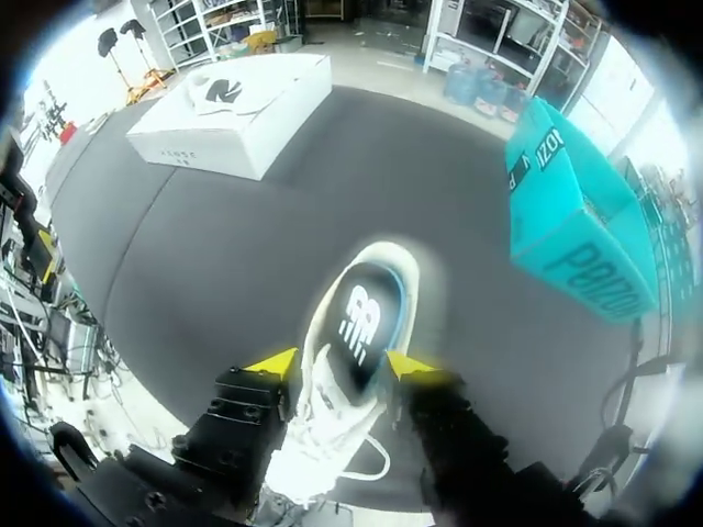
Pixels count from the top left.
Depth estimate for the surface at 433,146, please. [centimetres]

35 cm

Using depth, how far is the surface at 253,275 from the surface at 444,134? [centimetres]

41 cm

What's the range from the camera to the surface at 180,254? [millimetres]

288 mm

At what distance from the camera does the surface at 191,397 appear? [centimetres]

22 cm

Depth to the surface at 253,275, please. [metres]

0.28 m

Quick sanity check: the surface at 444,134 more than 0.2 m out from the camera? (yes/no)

Yes

